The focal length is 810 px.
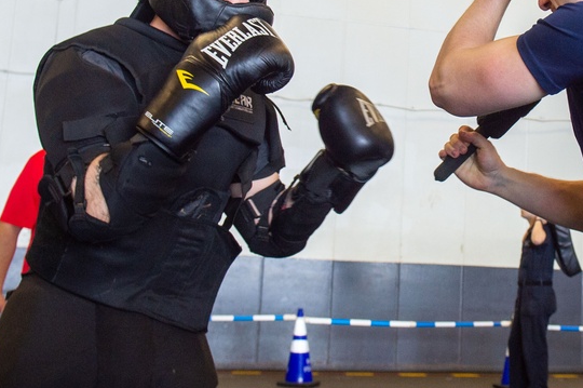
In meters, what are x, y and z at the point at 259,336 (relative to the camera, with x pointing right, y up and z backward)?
(-0.33, -1.50, -8.64)

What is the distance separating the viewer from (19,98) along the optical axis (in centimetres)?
846

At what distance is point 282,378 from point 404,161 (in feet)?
8.97

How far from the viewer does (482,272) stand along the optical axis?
9142mm

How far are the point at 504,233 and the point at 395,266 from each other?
140 centimetres

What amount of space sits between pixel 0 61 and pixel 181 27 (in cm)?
675

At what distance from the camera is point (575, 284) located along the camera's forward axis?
31.1 ft

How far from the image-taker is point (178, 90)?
187cm

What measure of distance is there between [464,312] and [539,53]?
7.89 m

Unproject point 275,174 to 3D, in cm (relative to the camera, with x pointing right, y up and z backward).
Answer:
(-5, 6, -258)

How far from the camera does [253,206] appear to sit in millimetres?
2515

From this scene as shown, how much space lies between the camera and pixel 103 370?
203cm

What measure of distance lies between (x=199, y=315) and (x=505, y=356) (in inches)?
282

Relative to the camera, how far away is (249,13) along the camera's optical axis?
2239mm

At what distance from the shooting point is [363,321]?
26.8ft

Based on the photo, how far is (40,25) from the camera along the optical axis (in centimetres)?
855

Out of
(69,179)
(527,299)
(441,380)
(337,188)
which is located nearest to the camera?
(69,179)

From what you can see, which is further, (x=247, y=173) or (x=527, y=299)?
(x=527, y=299)

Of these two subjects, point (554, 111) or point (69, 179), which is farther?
point (554, 111)

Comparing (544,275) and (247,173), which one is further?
(544,275)

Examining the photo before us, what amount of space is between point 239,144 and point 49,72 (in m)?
0.52

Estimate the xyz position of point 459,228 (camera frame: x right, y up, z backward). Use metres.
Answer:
(1.92, -0.40, -9.15)

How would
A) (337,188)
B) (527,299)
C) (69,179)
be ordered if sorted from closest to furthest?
(69,179) < (337,188) < (527,299)
